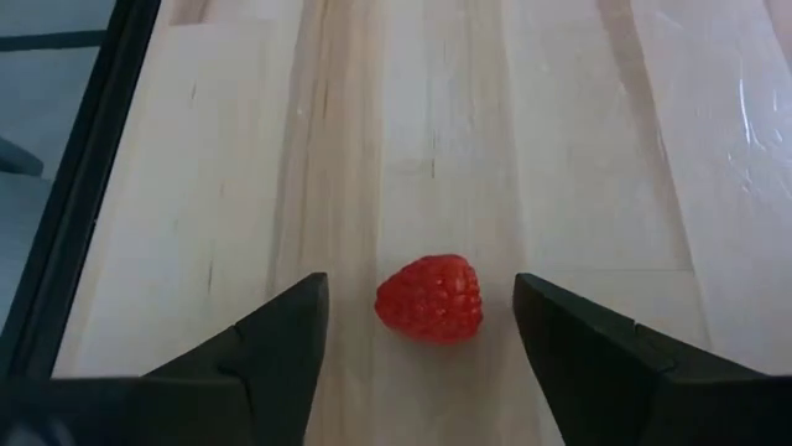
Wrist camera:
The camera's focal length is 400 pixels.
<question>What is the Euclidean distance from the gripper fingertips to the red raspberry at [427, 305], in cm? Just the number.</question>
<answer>0.8</answer>
